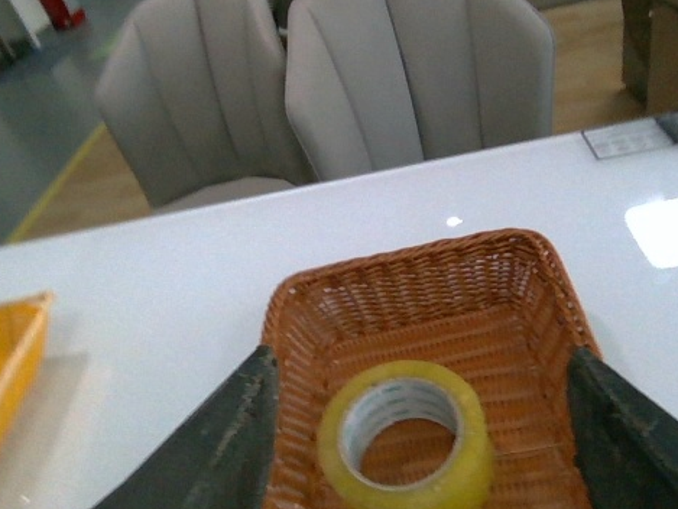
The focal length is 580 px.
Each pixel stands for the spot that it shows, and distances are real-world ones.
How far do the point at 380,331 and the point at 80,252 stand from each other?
0.494 m

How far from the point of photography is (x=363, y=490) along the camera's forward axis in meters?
0.356

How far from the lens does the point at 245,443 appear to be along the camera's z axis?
0.082 meters

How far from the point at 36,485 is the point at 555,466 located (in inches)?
16.95

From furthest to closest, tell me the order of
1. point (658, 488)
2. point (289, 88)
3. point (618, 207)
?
point (289, 88)
point (618, 207)
point (658, 488)

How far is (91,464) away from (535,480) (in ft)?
1.224

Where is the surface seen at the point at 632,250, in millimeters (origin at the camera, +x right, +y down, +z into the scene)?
(284, -3, 540)

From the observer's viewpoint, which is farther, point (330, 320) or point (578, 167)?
point (578, 167)

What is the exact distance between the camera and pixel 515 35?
95.8 cm

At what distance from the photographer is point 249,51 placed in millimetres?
1231

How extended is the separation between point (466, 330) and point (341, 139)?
618mm

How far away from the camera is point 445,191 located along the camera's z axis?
0.706 m

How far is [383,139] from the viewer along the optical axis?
3.584 ft

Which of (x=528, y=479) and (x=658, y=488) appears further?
(x=528, y=479)

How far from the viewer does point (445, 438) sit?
1.401ft

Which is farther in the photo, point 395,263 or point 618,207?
point 618,207

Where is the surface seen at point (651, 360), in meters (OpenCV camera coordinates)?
(0.247, 0.084, 0.442)

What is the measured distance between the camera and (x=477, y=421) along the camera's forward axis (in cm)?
37.1

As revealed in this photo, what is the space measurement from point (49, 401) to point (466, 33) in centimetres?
85.8

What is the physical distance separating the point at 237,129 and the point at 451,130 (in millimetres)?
533

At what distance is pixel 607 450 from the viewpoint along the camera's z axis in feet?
0.268

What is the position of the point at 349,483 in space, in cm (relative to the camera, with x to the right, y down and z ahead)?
(0.7, 14.3, 36.3)

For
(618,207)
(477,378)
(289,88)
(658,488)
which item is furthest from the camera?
(289,88)
